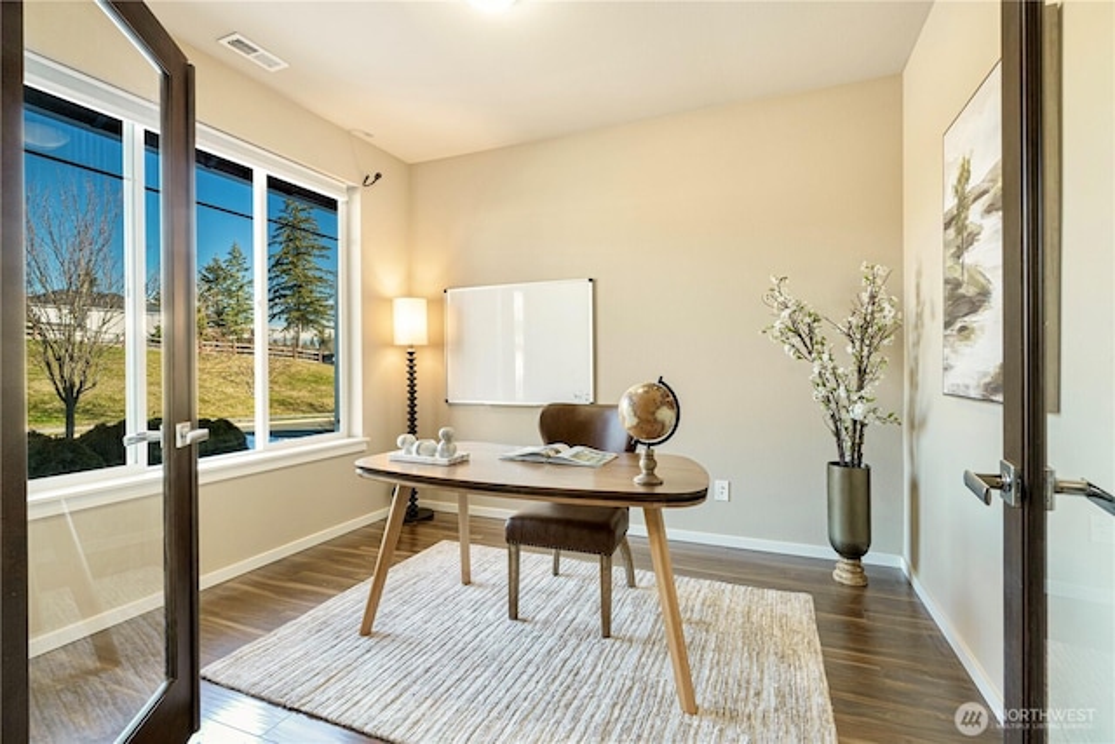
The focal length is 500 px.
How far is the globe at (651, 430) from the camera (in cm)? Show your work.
Edge pixels: (635, 384), (661, 484)
True span ≈ 34.7 cm
Span in pixels = √((661 − 635)² + (484 − 384)²) = 103 px
Depth = focal length × true span ÷ span in pixels = 500 × 34.7 ÷ 103 = 168.4 cm
